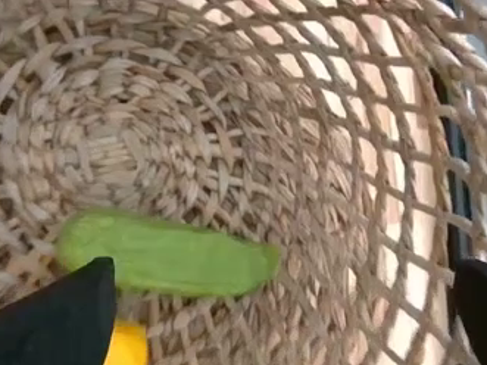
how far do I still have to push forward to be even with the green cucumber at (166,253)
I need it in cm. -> 14.0 cm.
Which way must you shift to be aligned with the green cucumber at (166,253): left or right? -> Left.
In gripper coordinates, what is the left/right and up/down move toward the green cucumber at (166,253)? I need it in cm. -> Left: 5.6 cm, down: 6.7 cm.
